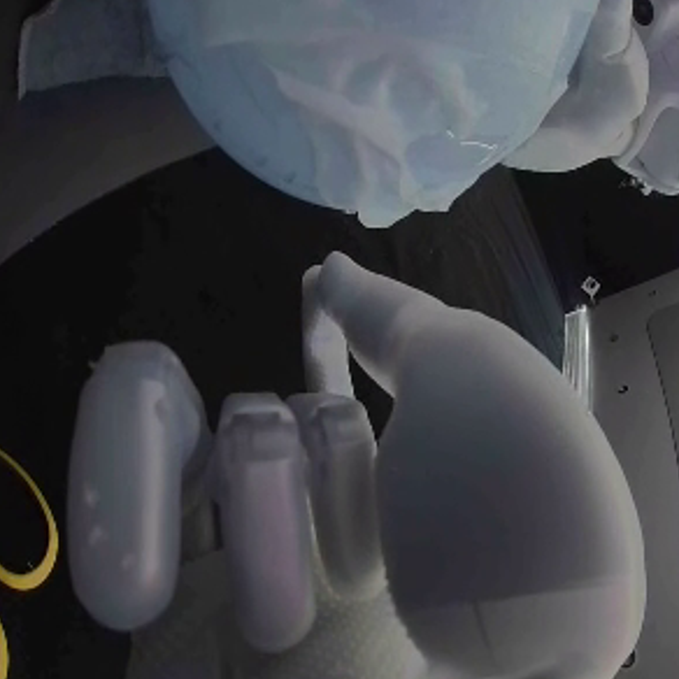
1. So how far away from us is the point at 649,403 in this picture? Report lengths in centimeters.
The camera is 113.5 centimeters from the point at 649,403.
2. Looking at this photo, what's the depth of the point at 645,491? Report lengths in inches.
Roughly 34.7 inches.
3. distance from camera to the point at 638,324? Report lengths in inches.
Its depth is about 61.3 inches.
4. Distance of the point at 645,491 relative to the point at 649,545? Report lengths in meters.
approx 0.236 meters
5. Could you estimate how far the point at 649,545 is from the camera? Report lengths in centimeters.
72.3 centimeters.
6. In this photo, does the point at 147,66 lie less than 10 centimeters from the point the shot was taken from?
nope
